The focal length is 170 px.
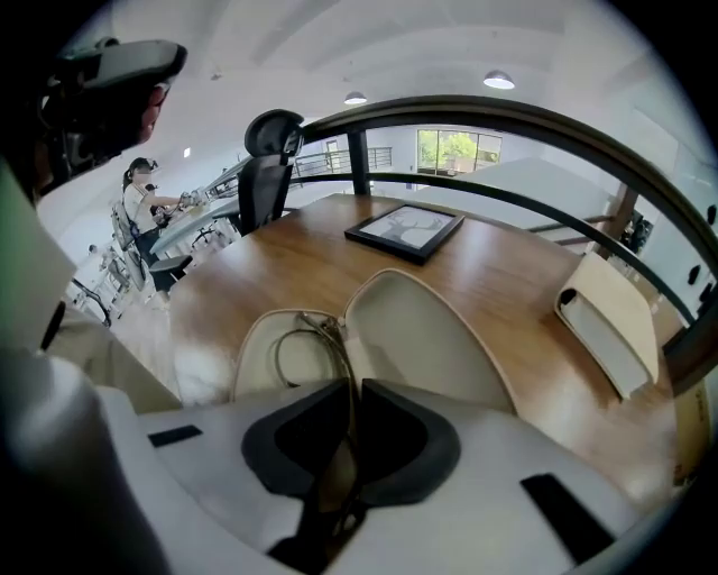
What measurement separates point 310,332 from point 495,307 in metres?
0.197

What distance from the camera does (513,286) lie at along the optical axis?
0.172m

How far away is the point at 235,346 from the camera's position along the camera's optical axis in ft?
0.517

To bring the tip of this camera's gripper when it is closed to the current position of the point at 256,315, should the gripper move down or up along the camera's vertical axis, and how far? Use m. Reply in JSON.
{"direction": "up", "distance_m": 0.026}

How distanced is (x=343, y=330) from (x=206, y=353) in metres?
0.167

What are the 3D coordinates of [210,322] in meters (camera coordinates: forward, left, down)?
(0.185, 0.201, 0.040)

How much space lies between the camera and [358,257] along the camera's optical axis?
247mm

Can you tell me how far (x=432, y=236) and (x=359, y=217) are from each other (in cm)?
18.1

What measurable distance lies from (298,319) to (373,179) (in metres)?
0.586

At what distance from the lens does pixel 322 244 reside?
0.960 ft

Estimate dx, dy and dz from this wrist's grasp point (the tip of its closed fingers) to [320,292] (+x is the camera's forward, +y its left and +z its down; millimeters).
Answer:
(97, 40, -54)

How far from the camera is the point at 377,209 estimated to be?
0.397 metres

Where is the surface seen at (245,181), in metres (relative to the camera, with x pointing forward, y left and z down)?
(0.351, 0.300, -0.296)

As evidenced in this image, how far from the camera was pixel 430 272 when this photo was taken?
0.681ft

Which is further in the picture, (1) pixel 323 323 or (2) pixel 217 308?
(2) pixel 217 308

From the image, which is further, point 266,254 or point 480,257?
point 266,254

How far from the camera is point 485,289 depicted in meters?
0.176

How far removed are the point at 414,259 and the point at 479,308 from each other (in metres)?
0.103

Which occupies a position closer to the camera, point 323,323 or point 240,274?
point 323,323

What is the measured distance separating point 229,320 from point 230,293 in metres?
0.061

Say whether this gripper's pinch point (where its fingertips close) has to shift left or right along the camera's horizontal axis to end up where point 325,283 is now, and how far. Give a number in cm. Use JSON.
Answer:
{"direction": "left", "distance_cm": 3.5}

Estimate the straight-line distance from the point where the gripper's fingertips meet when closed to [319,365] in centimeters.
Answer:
4.4

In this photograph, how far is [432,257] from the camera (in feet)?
0.751

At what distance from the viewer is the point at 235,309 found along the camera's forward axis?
7.84 inches

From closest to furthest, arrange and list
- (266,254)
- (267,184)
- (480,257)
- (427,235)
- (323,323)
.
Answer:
(323,323) → (480,257) → (427,235) → (266,254) → (267,184)

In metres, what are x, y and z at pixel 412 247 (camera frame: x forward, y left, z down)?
(0.234, -0.077, -0.066)

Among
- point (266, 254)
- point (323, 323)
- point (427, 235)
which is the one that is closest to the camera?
point (323, 323)
